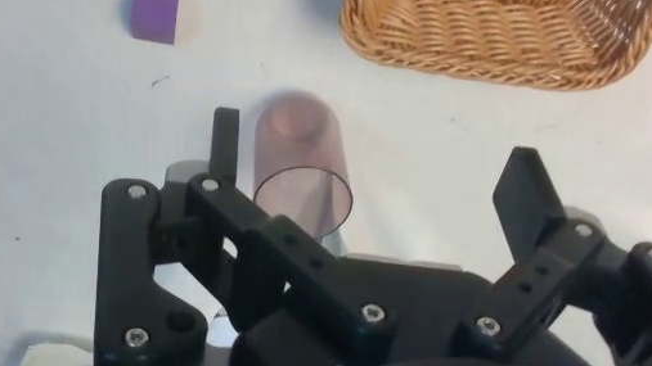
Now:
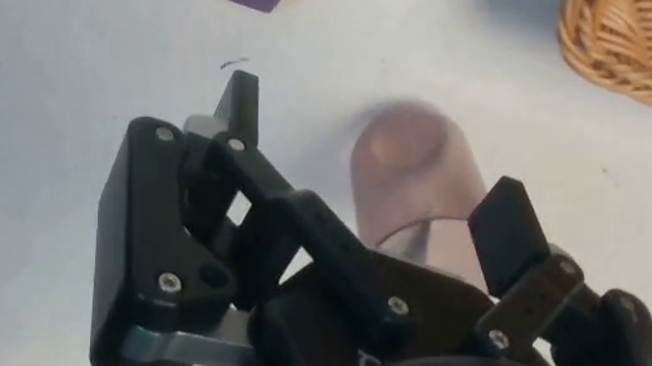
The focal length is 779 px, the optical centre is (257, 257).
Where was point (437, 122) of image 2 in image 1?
[316, 103]
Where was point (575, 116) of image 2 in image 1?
[415, 83]
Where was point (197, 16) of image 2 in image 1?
[127, 53]
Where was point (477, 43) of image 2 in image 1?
[324, 42]
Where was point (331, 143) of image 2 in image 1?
[244, 126]
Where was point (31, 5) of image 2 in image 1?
[18, 63]
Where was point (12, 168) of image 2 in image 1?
[29, 174]
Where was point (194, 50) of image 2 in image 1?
[131, 76]
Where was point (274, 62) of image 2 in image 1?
[188, 76]
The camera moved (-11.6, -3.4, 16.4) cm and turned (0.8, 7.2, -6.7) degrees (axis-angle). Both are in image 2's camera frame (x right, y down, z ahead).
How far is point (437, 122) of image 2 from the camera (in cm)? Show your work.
In image 1: (316, 103)
Lens distortion: small
Corrected for the turn = (316, 103) rotated by (-0.8, -7.2, 6.7) degrees = (235, 117)
Parallax in x = 235 - 437 = -202 px
Pixels from centre = 235 - 257 = -22 px
Depth = (focal length * move right - pixels from centre * move ahead) / parallax = (779 * (-11.6) - (-22) * 16.4) / (-202) = (-9036.4 - (-360.8)) / (-202) = -8675.6 / (-202) = 42.9 cm
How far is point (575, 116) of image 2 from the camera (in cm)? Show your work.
In image 1: (415, 83)
Lens distortion: small
Corrected for the turn = (415, 83) rotated by (-0.8, -7.2, 6.7) degrees = (333, 111)
Parallax in x = 333 - 575 = -242 px
Pixels from centre = 333 - 257 = 76 px
Depth = (focal length * move right - pixels from centre * move ahead) / parallax = (779 * (-11.6) - 76 * 16.4) / (-242) = (-9036.4 - 1246.4) / (-242) = -10282.8 / (-242) = 42.5 cm
